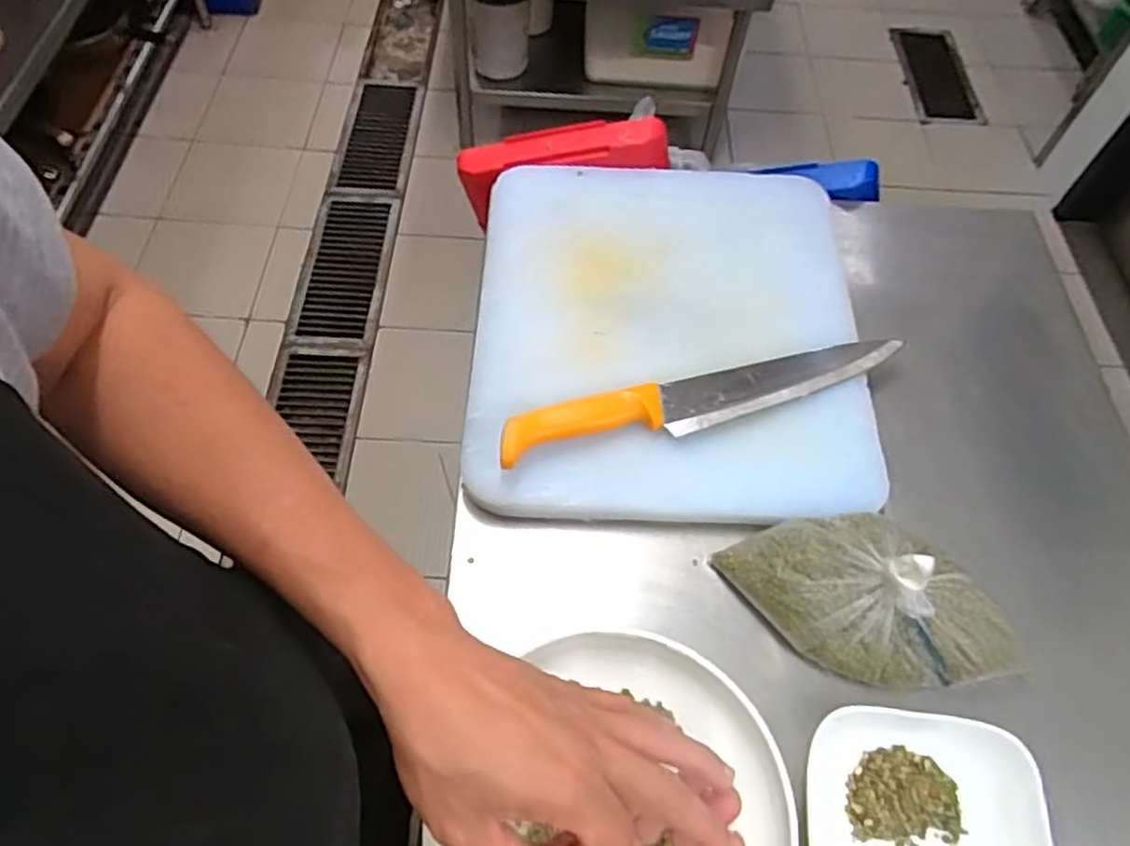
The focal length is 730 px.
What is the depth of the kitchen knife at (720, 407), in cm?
61.1
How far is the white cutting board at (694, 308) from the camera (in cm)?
67.7
